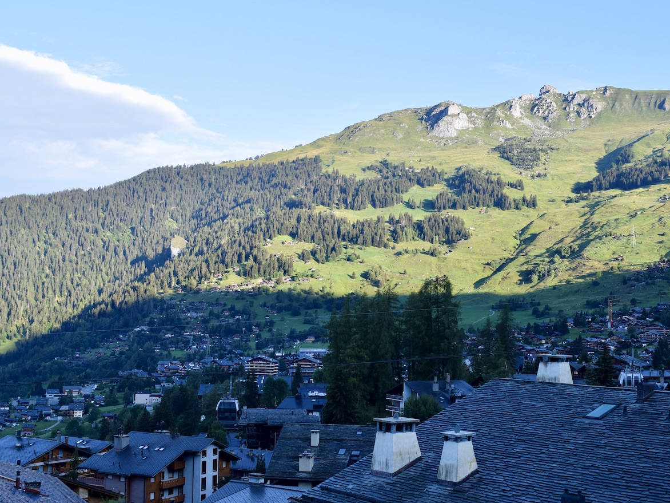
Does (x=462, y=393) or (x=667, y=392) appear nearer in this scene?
(x=667, y=392)

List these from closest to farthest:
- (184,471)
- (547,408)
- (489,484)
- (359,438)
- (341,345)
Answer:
(489,484) → (547,408) → (359,438) → (184,471) → (341,345)

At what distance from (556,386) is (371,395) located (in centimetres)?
6002

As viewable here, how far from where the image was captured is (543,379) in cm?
2051

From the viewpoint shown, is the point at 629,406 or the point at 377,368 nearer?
the point at 629,406

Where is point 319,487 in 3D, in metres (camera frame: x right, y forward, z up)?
(-0.35, 17.21, -5.30)

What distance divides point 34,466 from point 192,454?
13.1 meters

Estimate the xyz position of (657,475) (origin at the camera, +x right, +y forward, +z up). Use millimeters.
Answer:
(5993, 14037, -4166)

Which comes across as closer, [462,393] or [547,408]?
[547,408]

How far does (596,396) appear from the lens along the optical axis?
18.0 m

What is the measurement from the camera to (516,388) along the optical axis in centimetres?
1987

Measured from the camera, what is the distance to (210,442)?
69.3 metres

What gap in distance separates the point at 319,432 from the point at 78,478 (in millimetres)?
19396

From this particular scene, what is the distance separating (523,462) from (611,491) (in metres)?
2.21

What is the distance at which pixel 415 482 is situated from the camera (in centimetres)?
1615

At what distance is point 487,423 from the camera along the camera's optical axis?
18206 mm

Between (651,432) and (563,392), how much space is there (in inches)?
128

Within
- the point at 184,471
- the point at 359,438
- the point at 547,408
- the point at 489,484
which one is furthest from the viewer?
the point at 184,471

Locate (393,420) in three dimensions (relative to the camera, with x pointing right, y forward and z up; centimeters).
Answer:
(128, 1675, -372)

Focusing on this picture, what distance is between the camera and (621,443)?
51.0 feet

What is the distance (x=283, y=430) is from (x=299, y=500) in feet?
138

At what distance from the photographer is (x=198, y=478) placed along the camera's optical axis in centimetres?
6814

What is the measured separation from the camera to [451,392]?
70929mm
